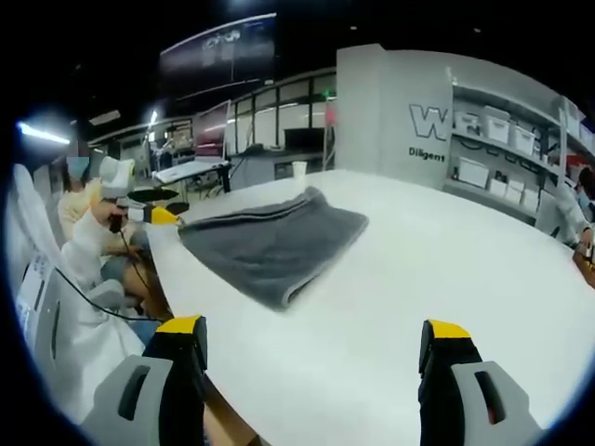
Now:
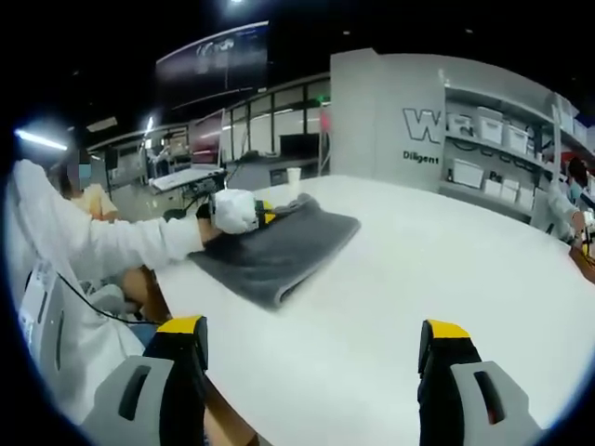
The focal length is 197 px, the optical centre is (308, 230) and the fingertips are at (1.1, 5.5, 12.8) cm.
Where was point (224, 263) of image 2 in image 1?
[228, 259]
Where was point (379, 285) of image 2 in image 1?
[388, 285]
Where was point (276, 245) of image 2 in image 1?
[283, 242]
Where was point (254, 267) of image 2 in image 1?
[259, 264]
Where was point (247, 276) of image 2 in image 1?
[253, 274]
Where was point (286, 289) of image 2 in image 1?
[295, 289]
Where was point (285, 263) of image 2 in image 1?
[292, 260]
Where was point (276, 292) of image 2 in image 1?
[284, 291]
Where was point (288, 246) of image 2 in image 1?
[295, 243]
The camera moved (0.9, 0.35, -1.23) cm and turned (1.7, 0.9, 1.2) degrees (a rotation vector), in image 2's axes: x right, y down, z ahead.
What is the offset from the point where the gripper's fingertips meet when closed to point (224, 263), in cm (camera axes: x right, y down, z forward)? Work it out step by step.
In image 1: (228, 259)
Lens distortion: small
With the camera's turn undone = (228, 259) rotated by (-1.7, -0.9, -1.2) degrees = (225, 267)
Parallax in y = 267 − 263 = 4 px, too small to triangulate
Depth by eye ≈ 33.0 cm
Right of the camera ≈ -15.1 cm
Down from the camera ≈ 5.9 cm
Offset = (right, down, depth) − fingertips = (-15.1, 5.9, 33.0) − (1.1, 5.5, 12.8) = (-16.2, 0.4, 20.2) cm
If I closed now, would that point be between the fingertips? no
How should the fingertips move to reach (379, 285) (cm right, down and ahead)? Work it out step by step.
In image 1: (388, 285)
Lens distortion: small
With the camera's turn undone = (388, 285) rotated by (-1.7, -0.9, -1.2) degrees = (386, 289)
Parallax in x = 386 − 379 = 7 px, too small to triangulate
Depth by eye ≈ 29.8 cm
Right of the camera ≈ 11.6 cm
Down from the camera ≈ 8.9 cm
Offset = (right, down, depth) − fingertips = (11.6, 8.9, 29.8) − (1.1, 5.5, 12.8) = (10.5, 3.4, 17.0) cm
If I closed now, would that point be between the fingertips? no
